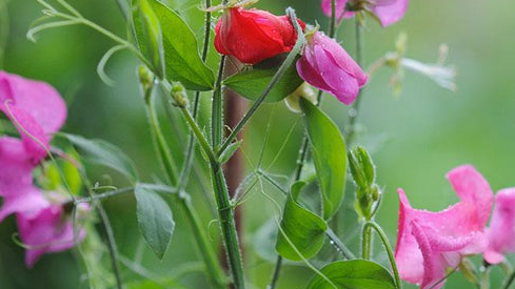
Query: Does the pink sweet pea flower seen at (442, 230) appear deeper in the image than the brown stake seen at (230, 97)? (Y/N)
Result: N
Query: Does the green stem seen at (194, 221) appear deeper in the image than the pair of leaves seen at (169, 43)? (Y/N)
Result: Y
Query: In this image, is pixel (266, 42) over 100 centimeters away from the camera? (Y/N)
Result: N
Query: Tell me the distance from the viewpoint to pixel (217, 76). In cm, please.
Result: 55.9
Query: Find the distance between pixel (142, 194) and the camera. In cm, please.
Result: 57.2
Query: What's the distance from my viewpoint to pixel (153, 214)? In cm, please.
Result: 56.6
